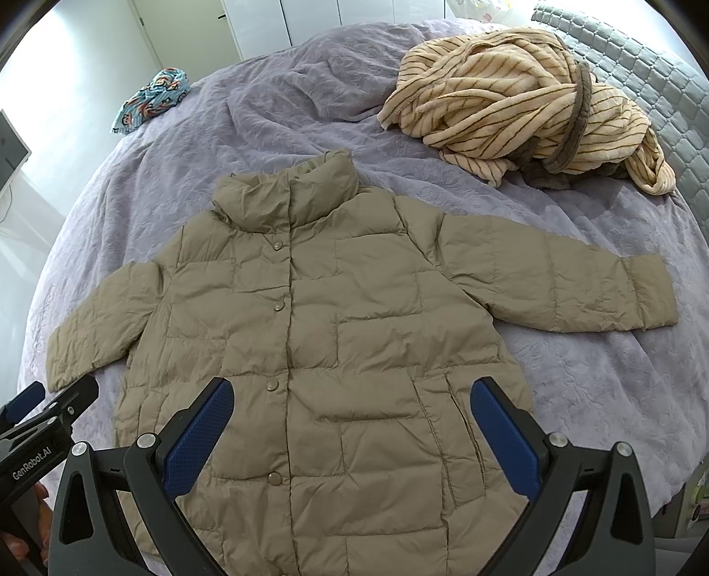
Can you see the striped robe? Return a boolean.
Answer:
True
